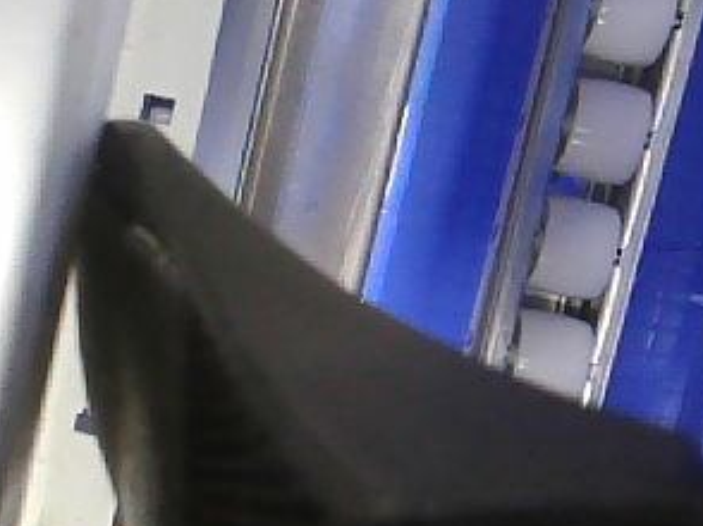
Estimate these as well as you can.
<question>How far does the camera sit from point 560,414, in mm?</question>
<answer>72</answer>
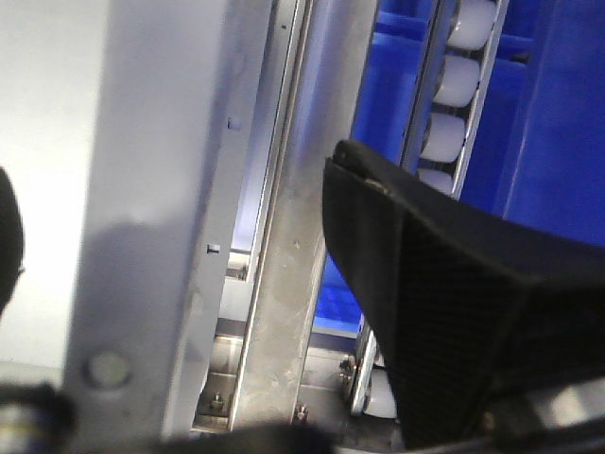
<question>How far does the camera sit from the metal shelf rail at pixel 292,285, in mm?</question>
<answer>249</answer>
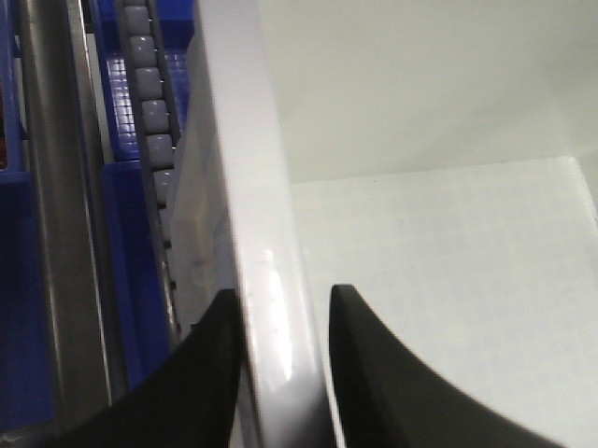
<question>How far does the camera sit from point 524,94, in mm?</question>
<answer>279</answer>
